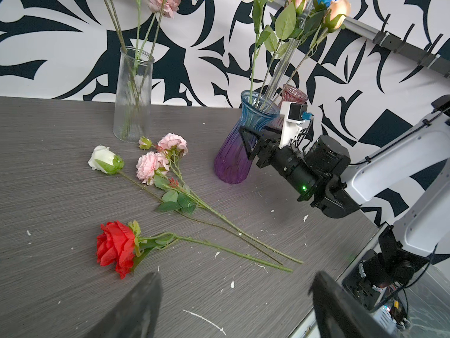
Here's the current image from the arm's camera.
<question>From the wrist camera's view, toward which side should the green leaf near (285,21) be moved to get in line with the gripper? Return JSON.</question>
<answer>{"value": "left"}</answer>
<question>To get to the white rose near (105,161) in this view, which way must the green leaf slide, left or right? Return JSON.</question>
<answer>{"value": "left"}</answer>
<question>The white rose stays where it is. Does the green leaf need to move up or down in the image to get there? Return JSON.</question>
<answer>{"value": "down"}</answer>
